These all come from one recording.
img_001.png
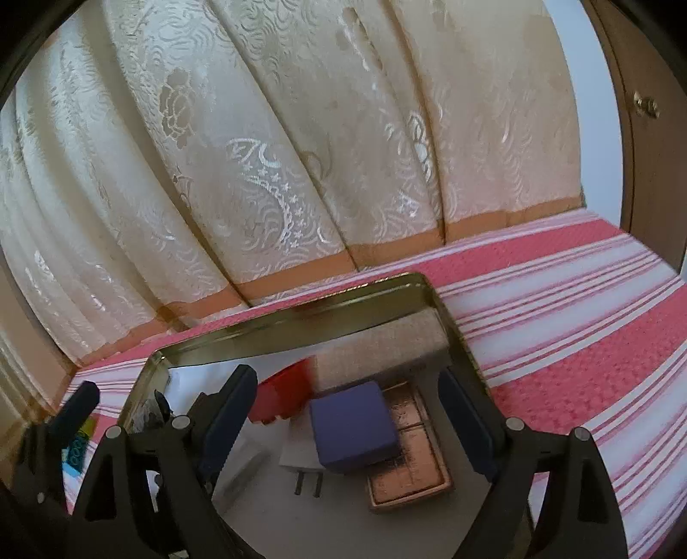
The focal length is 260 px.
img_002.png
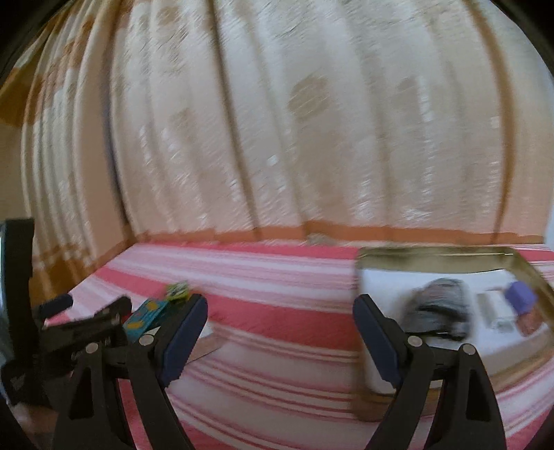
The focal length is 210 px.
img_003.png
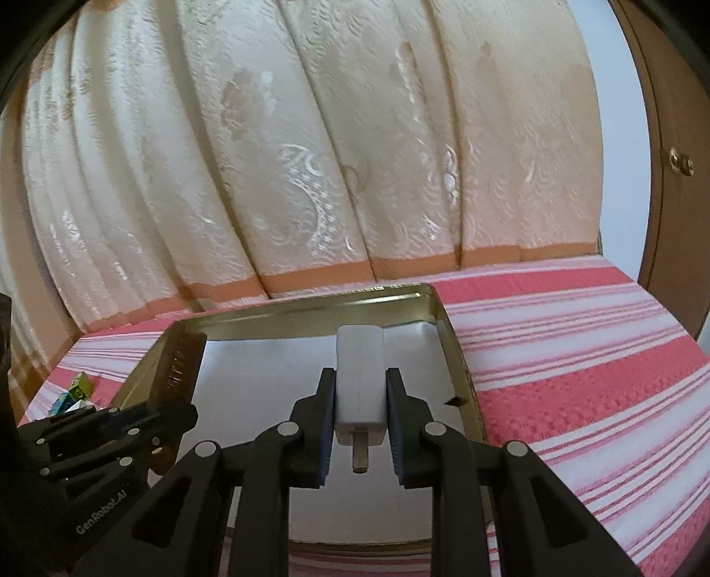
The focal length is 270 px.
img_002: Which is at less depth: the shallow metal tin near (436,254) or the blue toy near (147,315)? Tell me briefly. Pretty sure it's the blue toy.
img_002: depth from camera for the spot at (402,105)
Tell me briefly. Roughly 25.1 cm.
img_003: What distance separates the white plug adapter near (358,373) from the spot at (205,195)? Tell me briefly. I'd say 30.9 cm.
